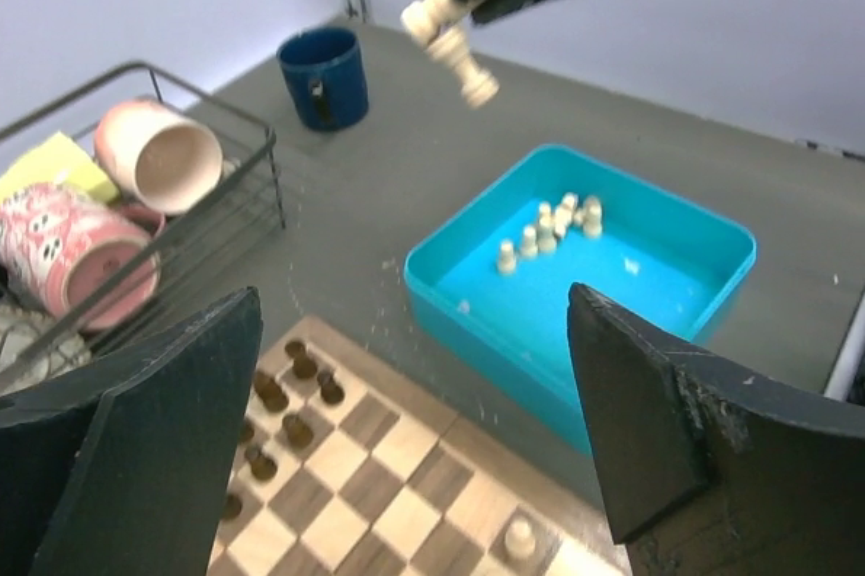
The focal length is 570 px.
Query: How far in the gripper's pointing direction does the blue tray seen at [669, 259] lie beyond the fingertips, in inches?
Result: 8
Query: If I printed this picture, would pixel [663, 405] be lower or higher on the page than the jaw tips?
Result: lower
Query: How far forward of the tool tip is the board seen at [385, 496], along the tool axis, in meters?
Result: 0.01
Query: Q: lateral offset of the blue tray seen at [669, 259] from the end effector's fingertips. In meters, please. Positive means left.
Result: -0.21
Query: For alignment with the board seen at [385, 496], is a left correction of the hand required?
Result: yes
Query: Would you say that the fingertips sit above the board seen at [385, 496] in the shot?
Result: yes
